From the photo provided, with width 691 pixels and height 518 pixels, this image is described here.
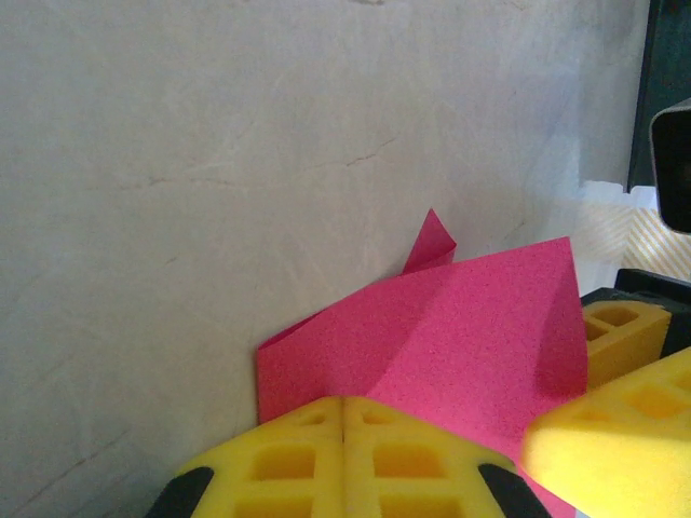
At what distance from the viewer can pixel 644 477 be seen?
0.292ft

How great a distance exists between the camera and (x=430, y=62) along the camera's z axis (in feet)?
0.305

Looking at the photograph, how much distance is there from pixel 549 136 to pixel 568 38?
1.47 inches

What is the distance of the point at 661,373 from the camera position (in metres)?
0.104

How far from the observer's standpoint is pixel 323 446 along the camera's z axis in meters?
0.069

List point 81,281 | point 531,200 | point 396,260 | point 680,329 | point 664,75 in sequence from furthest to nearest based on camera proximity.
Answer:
1. point 664,75
2. point 531,200
3. point 680,329
4. point 396,260
5. point 81,281

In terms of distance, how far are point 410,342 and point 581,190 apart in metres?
0.210

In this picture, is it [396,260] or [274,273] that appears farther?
[396,260]

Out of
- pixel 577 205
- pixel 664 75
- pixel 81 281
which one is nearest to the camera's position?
pixel 81 281

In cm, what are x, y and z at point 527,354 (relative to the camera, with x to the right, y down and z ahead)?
(4.8, 2.4, 10.7)

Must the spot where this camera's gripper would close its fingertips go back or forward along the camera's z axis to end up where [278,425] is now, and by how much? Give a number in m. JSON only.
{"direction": "back", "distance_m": 0.017}

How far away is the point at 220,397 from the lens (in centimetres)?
6.8

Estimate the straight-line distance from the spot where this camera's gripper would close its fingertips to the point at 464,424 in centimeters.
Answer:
3.4

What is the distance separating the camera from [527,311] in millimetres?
104

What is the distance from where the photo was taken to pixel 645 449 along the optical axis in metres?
0.088

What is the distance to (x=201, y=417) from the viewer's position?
0.217ft

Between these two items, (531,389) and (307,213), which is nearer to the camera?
(307,213)

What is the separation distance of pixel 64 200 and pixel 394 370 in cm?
7.4

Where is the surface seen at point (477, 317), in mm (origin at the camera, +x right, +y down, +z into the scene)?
(33, 14, 101)

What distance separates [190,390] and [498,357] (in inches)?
2.94

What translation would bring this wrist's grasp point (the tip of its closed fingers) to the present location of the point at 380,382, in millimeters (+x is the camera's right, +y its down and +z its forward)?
(8, -8, 3)

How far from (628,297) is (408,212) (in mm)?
98

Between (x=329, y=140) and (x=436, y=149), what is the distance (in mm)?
40

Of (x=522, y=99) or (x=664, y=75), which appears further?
(x=664, y=75)

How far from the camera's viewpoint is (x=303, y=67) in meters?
0.066

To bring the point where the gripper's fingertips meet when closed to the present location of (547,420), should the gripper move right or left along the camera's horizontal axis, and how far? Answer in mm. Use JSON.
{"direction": "right", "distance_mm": 49}

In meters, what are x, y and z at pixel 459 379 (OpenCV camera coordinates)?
(0.029, 0.029, 0.103)
